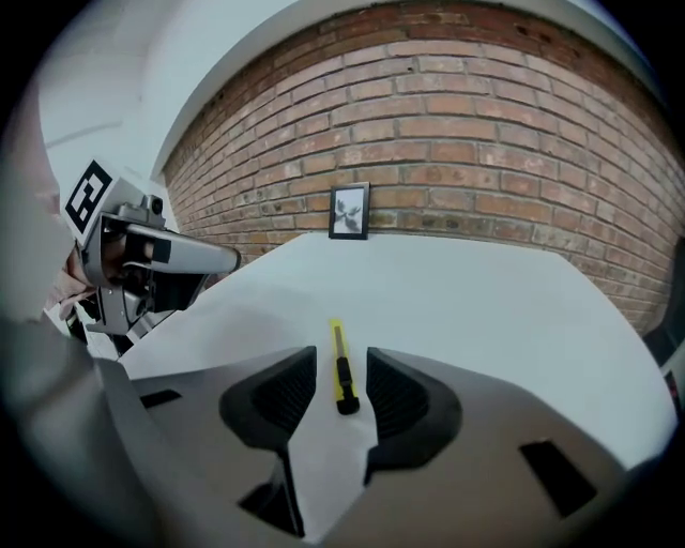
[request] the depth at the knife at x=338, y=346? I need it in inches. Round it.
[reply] Looks like 6 inches.
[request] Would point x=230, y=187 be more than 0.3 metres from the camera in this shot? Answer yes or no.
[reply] yes
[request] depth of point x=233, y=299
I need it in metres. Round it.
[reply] Somewhere near 0.25 metres.
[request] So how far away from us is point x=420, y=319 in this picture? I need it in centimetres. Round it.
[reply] Point x=420, y=319 sits about 18 centimetres away.
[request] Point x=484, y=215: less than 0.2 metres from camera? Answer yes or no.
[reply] no
